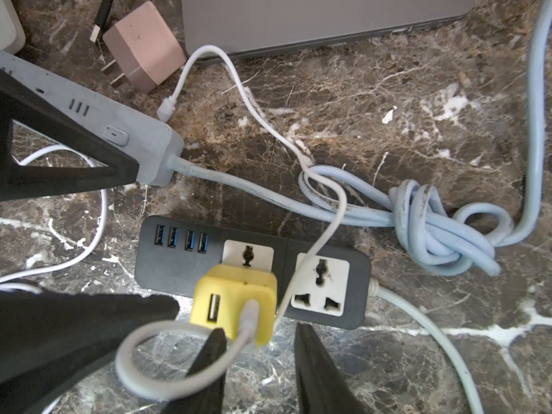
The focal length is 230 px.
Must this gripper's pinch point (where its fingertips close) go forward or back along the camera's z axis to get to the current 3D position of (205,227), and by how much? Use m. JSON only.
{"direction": "forward", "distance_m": 0.062}

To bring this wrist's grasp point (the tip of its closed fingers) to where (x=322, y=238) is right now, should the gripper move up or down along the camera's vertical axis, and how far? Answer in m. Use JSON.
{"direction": "up", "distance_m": 0.031}

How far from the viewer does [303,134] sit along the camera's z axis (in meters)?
0.186

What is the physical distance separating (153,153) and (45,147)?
11.2 centimetres

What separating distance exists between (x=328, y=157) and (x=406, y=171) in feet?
0.197

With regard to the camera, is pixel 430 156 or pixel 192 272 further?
pixel 430 156

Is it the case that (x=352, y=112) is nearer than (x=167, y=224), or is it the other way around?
(x=167, y=224)

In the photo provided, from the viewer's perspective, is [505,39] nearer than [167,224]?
No

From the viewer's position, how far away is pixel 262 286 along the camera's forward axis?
0.112 metres

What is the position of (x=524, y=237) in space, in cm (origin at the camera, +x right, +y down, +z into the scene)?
(16.9, 1.9, 17.0)

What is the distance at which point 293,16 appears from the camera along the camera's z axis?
0.174m

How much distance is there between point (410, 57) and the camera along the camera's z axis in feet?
0.608

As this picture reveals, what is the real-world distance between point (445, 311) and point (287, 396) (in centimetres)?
13.5

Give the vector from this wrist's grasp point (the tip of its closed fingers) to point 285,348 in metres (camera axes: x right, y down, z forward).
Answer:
(0.013, 0.054, 0.090)

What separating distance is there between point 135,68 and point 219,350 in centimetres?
18.4

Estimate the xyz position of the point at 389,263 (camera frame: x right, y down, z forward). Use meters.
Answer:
(0.086, 0.040, 0.184)

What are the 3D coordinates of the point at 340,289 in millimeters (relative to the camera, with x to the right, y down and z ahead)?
(42, 50, 154)

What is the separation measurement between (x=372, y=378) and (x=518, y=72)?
0.241m

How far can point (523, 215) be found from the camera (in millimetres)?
177

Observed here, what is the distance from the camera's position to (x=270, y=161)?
186mm

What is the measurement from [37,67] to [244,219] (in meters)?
0.190

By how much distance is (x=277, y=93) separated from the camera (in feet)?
0.614

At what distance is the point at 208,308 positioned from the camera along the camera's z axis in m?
0.109

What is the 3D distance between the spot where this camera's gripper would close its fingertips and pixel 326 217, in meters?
0.085

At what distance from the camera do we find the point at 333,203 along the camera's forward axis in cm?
15.4
